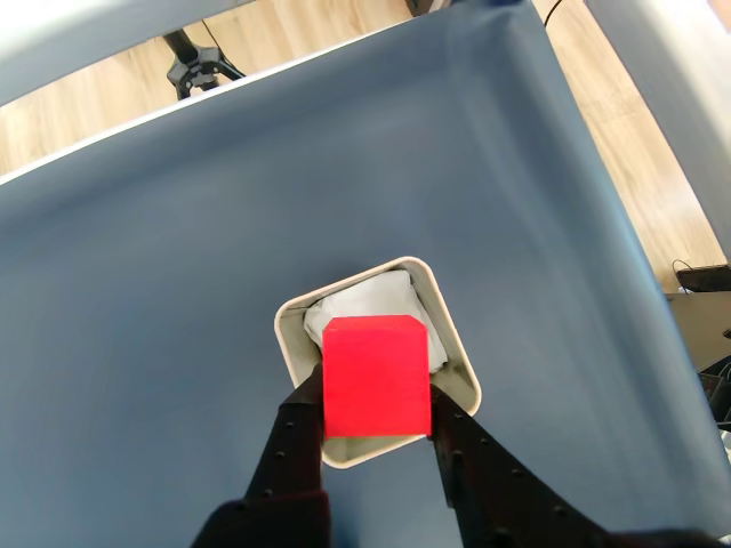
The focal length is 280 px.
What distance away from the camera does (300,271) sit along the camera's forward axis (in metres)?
0.205

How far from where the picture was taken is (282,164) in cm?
20.6

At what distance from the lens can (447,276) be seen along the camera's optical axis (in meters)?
0.201

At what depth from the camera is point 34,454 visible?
0.638ft

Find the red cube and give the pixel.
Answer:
(377, 377)

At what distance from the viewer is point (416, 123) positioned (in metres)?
0.208

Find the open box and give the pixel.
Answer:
(455, 343)

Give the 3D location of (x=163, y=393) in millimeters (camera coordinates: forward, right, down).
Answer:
(197, -136, 84)

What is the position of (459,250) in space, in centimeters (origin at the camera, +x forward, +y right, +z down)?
(20.3, 7.4, -1.7)

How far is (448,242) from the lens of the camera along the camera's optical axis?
8.00 inches

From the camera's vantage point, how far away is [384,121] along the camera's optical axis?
0.207m

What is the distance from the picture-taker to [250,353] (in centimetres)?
20.0
